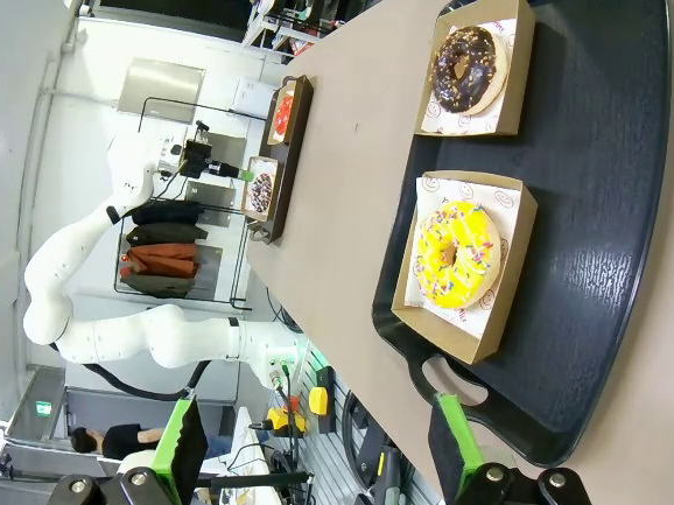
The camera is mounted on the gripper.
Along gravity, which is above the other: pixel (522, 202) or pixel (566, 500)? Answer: pixel (566, 500)
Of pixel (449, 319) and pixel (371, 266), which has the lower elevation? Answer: pixel (371, 266)
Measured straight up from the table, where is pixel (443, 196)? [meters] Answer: 0.041 m
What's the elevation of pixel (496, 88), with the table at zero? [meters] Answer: 0.032 m
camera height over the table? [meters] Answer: 0.275 m
